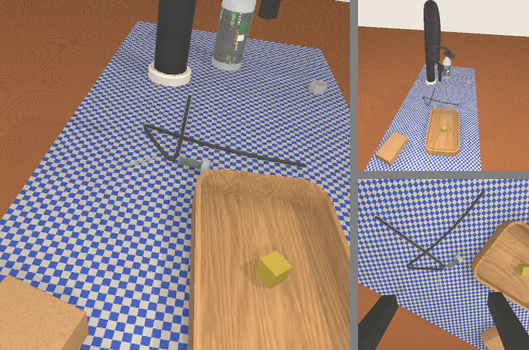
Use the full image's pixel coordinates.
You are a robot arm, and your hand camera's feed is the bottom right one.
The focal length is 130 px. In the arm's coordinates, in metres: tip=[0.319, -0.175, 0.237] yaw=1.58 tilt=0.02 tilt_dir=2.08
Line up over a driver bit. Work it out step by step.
Driver bit: pixel (438, 281)
Spot straight below the gripper: (445, 247)
Gap right in the picture ≈ -0.025 m
Gap up in the picture ≈ -0.101 m
Picture right, in the arm's axes = (cos(yaw), sin(yaw)) = (cos(1.58), sin(1.58)) = (-0.009, 1.000)
Picture up, in the arm's axes = (-sin(yaw), cos(yaw)) = (-1.000, -0.009)
Move = gap right × picture right + gap up × picture up = -0.025 × (-0.009, 1.000) + (-0.101) × (-1.000, -0.009) = (0.101, -0.024) m
Target = tip + move = (0.319, -0.175) + (0.101, -0.024) = (0.420, -0.199) m
Length of the move = √(0.101² + (-0.024)²) = 0.104 m
Already lined up (within 0.02 m)? 0.104 ≥ 0.02, so no
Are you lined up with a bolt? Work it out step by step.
Bolt: pixel (455, 261)
Spot straight below the gripper: (445, 247)
Gap right in the picture ≈ 0.025 m
Gap up in the picture ≈ -0.035 m
Picture right, in the arm's axes = (cos(yaw), sin(yaw)) = (cos(1.58), sin(1.58)) = (-0.009, 1.000)
Picture up, in the arm's axes = (-sin(yaw), cos(yaw)) = (-1.000, -0.009)
Move = gap right × picture right + gap up × picture up = 0.025 × (-0.009, 1.000) + (-0.035) × (-1.000, -0.009) = (0.035, 0.025) m
Target = tip + move = (0.319, -0.175) + (0.035, 0.025) = (0.354, -0.150) m
Length of the move = √(0.035² + 0.025²) = 0.043 m
Lined up (within 0.02 m)? 0.043 ≥ 0.02, so no
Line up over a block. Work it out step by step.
Block: pixel (524, 269)
Spot straight below the gripper: (445, 247)
Gap right in the picture ≈ 0.208 m
Gap up in the picture ≈ -0.060 m
Picture right, in the arm's axes = (cos(yaw), sin(yaw)) = (cos(1.58), sin(1.58)) = (-0.009, 1.000)
Picture up, in the arm's axes = (-sin(yaw), cos(yaw)) = (-1.000, -0.009)
Move = gap right × picture right + gap up × picture up = 0.208 × (-0.009, 1.000) + (-0.060) × (-1.000, -0.009) = (0.058, 0.209) m
Target = tip + move = (0.319, -0.175) + (0.058, 0.209) = (0.377, 0.034) m
Length of the move = √(0.058² + 0.209²) = 0.217 m
Already lined up (within 0.02 m)? 0.217 ≥ 0.02, so no
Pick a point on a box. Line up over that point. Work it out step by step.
Box: pixel (492, 339)
Spot straight below the gripper: (445, 247)
Gap right in the picture ≈ 0.138 m
Gap up in the picture ≈ -0.292 m
Picture right, in the arm's axes = (cos(yaw), sin(yaw)) = (cos(1.58), sin(1.58)) = (-0.009, 1.000)
Picture up, in the arm's axes = (-sin(yaw), cos(yaw)) = (-1.000, -0.009)
Move = gap right × picture right + gap up × picture up = 0.138 × (-0.009, 1.000) + (-0.292) × (-1.000, -0.009) = (0.291, 0.141) m
Target = tip + move = (0.319, -0.175) + (0.291, 0.141) = (0.610, -0.034) m
Length of the move = √(0.291² + 0.141²) = 0.323 m
Already lined up (within 0.02 m)? 0.323 ≥ 0.02, so no
